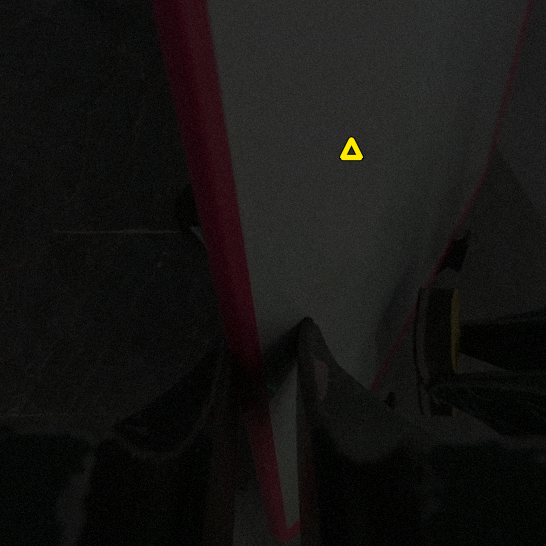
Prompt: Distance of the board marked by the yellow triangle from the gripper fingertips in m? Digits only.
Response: 0.060

